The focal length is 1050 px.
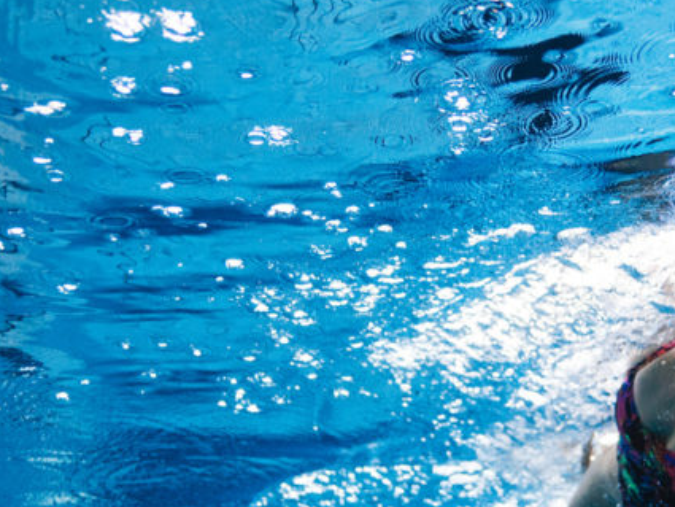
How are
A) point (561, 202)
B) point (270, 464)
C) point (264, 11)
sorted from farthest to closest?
point (270, 464) → point (561, 202) → point (264, 11)

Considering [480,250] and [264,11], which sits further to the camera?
[480,250]

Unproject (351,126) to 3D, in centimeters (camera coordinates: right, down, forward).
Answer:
(8, -62, 519)

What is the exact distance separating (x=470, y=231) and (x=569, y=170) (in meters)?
0.71

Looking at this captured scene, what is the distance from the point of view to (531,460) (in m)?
8.09

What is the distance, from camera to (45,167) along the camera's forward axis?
5.31 metres

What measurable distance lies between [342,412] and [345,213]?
2.18 meters

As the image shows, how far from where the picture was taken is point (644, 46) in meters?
4.71

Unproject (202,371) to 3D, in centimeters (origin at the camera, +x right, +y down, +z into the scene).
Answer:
(-87, 77, 693)

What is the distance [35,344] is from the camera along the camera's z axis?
658 centimetres

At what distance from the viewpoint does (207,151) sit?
17.4ft

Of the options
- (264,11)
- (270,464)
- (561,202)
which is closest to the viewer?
(264,11)

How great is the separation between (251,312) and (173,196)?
1129 mm

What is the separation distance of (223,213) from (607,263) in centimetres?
225

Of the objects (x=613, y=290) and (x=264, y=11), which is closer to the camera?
(x=264, y=11)

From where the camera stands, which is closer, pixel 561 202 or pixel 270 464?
pixel 561 202

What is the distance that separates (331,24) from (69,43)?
112cm

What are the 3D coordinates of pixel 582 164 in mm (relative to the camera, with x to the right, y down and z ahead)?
(1283, -465, 5419)

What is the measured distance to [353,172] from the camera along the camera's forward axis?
5.48m

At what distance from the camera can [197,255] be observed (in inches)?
234

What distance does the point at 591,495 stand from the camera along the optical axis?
5.55 meters

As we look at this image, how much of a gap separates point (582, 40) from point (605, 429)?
149 inches

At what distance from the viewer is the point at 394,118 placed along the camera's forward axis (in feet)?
16.9
